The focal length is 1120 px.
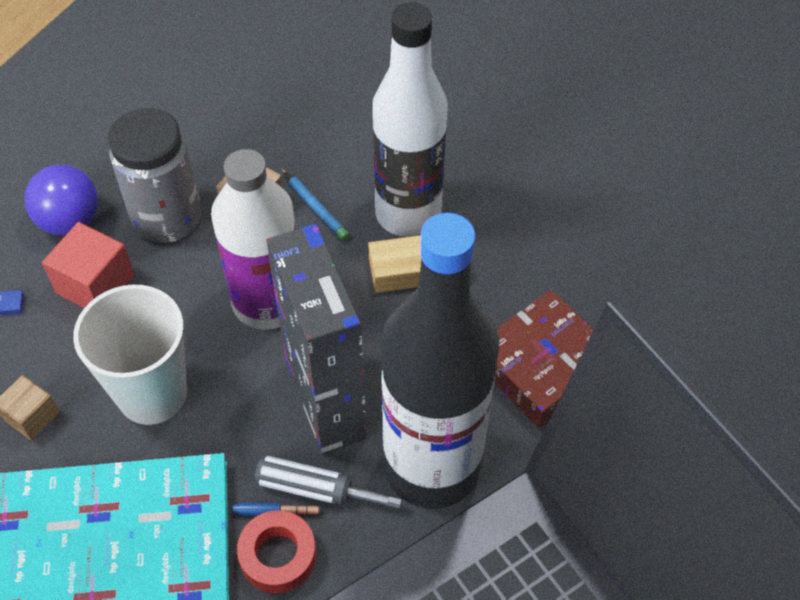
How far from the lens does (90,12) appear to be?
1.151 meters

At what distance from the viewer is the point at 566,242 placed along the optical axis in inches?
39.13

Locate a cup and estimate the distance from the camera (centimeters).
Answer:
(133, 345), 89.5 centimeters

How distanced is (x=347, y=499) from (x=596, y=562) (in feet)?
0.628

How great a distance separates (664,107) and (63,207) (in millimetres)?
569

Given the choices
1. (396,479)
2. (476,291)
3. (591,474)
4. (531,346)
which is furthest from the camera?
(476,291)

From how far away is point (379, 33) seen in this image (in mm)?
1137

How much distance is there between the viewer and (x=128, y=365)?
35.67 inches

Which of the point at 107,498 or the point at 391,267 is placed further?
the point at 391,267

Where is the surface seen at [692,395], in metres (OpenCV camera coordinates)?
(0.175, 0.057, 0.667)

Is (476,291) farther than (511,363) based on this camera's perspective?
Yes

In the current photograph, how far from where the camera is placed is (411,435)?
760 mm

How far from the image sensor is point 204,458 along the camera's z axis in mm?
860

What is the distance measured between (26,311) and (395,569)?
0.390 meters

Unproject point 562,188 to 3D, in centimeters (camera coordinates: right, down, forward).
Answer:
(14.9, -10.2, 102.7)

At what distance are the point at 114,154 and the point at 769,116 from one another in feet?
2.017

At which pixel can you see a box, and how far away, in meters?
(540, 355), 0.895 meters

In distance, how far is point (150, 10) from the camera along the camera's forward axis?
1153 millimetres

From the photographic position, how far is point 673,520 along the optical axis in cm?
72.5
